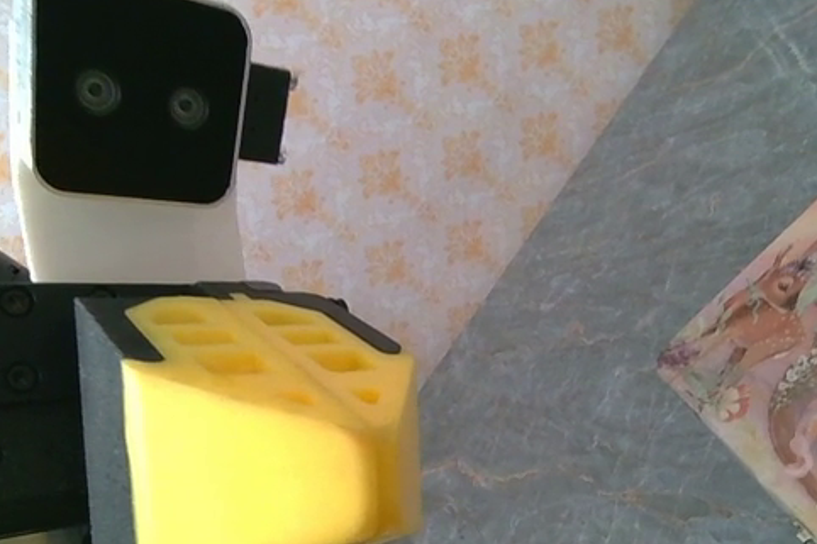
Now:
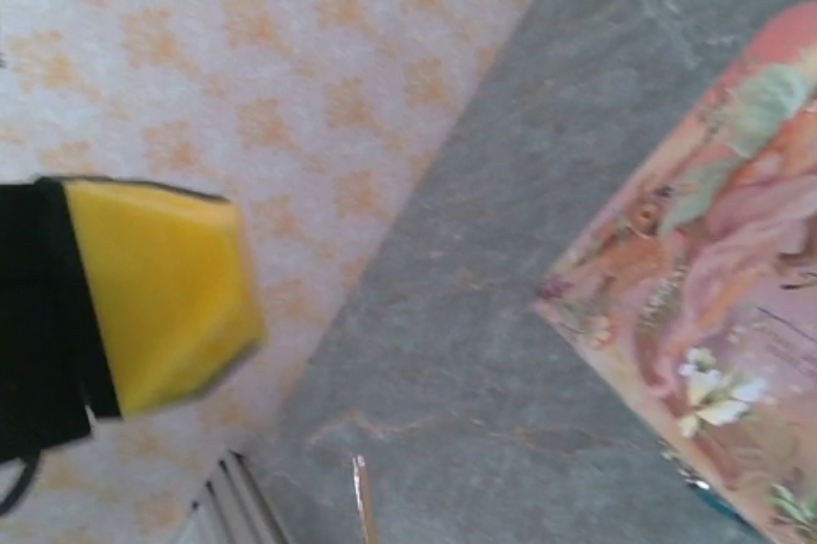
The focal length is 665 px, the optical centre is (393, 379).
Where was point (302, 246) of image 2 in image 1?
[412, 290]
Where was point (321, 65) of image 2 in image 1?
[441, 119]
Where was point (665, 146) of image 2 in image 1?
[804, 218]
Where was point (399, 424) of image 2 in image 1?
[502, 473]
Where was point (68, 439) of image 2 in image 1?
moved
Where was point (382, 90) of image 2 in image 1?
[498, 143]
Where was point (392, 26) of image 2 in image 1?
[512, 82]
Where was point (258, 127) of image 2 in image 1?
[378, 177]
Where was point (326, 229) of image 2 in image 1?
[435, 275]
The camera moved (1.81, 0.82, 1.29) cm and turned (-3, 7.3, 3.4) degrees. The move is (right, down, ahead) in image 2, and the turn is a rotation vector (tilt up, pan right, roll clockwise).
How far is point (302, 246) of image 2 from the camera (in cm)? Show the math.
Match in image 1: (412, 290)
Lens distortion: small
With the camera's turn undone = (412, 290) rotated by (3, -7.3, -3.4) degrees = (320, 255)
Disparity in x = 320 - 302 = 18 px
Pixels from centre = 320 - 393 = -73 px
Depth = (focal length * move right - pixels from centre * move ahead) / disparity = (665 * 1.81 - (-73) * 1.29) / 18 = (1203.65 - (-94.17)) / 18 = 1297.82 / 18 = 72.1 cm
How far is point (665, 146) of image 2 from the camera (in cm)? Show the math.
Match in image 1: (804, 218)
Lens distortion: small
With the camera's turn undone = (804, 218) rotated by (3, -7.3, -3.4) degrees = (689, 172)
Disparity in y = 172 - 146 = 26 px
Pixels from centre = 172 - 379 = -207 px
Depth = (focal length * move down - pixels from centre * move ahead) / disparity = (665 * 0.82 - (-207) * 1.29) / 26 = (545.3 - (-267.03)) / 26 = 812.33 / 26 = 31.2 cm
